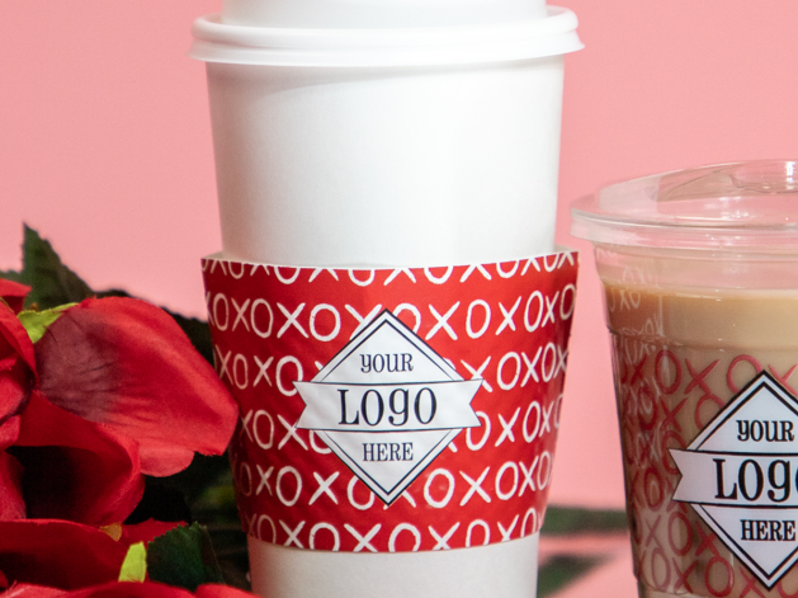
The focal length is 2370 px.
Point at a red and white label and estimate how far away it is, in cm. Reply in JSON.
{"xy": [392, 400], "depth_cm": 56.1}
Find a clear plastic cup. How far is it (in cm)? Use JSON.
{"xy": [785, 432], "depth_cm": 55.5}
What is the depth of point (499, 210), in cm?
56.6
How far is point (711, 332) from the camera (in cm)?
55.6
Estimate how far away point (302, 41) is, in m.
0.548
